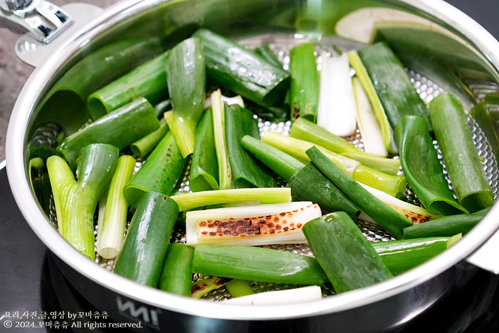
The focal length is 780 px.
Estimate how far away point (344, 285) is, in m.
0.31
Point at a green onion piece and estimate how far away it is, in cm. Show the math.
Position in the image: (339, 161)
Edge pixels: (262, 135), (404, 189)
Span in pixels = √((404 − 262)² + (189 − 135)²) = 152 px
Real span ≈ 7.3 cm
Depth = focal length × real span / span in pixels = 780 × 7.3 / 152 = 37.5 cm
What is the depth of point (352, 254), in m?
0.32
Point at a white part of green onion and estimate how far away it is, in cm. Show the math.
Position in the image: (250, 223)
Edge pixels: (186, 229), (320, 214)
Span in pixels = √((320 − 186)² + (229 − 214)²) = 135 px
Real span ≈ 6.0 cm
Depth = focal length × real span / span in pixels = 780 × 6.0 / 135 = 34.7 cm
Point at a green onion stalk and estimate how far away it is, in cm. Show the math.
Position in the image: (80, 192)
Edge pixels: (71, 244), (90, 145)
Span in pixels = √((90 − 71)² + (244 − 145)²) = 101 px
Real span ≈ 4.7 cm
Depth = focal length × real span / span in pixels = 780 × 4.7 / 101 = 36.3 cm
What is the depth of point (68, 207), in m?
0.35
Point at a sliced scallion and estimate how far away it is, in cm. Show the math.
Position in the image: (232, 196)
Edge pixels: (171, 198), (290, 193)
Span in pixels = √((290 − 171)² + (198 − 193)²) = 119 px
Real span ≈ 5.5 cm
Depth = focal length × real span / span in pixels = 780 × 5.5 / 119 = 36.1 cm
